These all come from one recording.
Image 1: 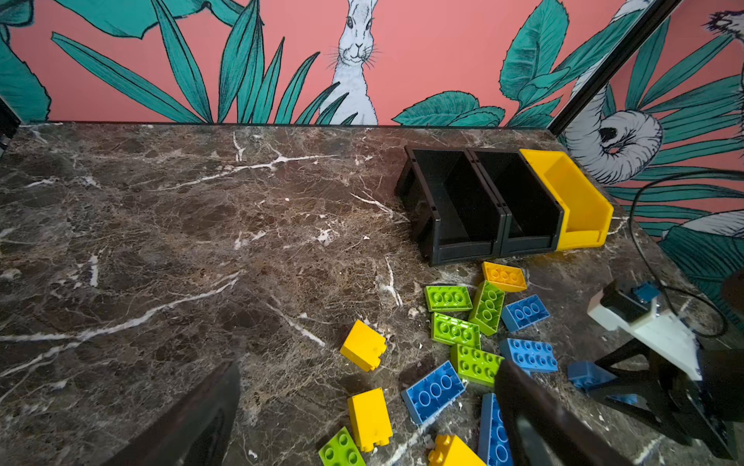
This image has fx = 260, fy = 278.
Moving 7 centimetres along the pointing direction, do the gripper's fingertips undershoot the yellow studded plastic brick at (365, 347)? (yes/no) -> Yes.
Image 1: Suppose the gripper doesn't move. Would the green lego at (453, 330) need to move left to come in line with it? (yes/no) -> Yes.
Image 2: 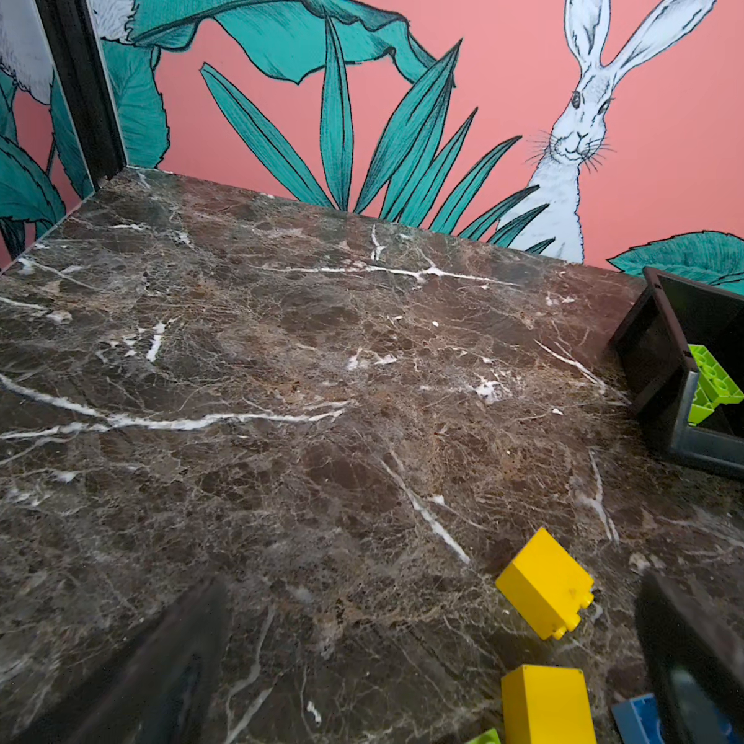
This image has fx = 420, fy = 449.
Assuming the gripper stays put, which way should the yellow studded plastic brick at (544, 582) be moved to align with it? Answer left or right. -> Left.
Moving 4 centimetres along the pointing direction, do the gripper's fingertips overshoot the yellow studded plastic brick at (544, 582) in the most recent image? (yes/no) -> No.
